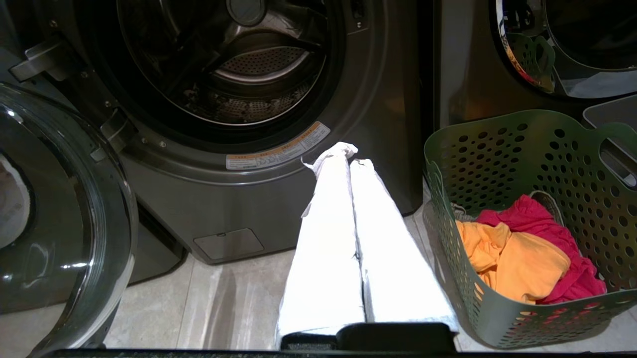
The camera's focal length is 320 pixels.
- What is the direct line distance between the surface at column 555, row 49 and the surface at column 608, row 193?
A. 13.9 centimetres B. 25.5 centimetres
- B
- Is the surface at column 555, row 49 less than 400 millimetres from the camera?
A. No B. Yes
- A
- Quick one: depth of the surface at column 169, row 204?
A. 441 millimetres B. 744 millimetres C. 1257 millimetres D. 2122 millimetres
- B
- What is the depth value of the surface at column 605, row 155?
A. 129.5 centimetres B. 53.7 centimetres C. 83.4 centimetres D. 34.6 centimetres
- B
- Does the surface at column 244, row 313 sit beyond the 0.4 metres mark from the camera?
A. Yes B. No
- A
